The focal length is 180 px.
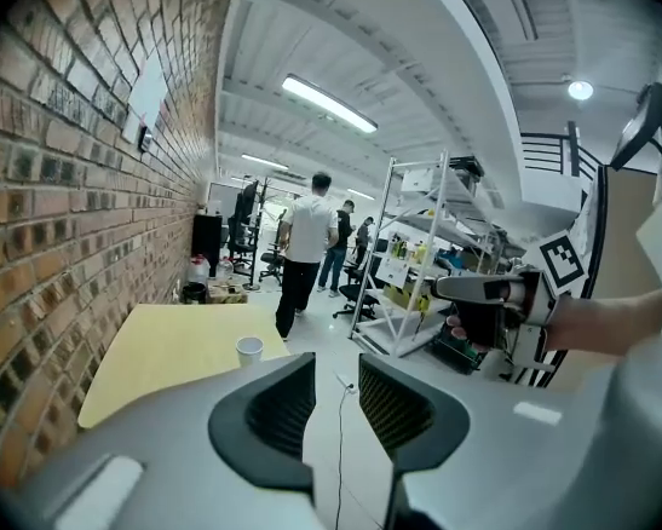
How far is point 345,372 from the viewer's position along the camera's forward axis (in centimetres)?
144.3

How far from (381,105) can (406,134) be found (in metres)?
0.72

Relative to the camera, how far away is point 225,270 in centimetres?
242.0

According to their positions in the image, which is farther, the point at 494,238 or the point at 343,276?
the point at 343,276

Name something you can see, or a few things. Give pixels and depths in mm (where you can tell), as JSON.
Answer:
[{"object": "small white cup", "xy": [249, 350], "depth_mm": 463}, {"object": "table", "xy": [156, 352]}]

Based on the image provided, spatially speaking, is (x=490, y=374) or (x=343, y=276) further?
(x=343, y=276)

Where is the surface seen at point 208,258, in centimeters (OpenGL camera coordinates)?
(-175.7, 9.8, -234.5)

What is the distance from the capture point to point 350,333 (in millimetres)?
1954

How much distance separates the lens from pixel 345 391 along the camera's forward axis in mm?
1236

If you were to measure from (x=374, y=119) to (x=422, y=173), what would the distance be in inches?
61.49

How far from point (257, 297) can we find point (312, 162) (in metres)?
3.59

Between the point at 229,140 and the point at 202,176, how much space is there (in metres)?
1.96

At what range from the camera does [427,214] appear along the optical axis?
1.40 meters

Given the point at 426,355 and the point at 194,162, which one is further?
the point at 426,355

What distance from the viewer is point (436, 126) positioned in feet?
6.19

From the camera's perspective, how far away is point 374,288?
174.0cm

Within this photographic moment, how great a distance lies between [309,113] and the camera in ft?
7.33

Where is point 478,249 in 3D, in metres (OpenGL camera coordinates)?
(2.320, 0.242, -2.394)
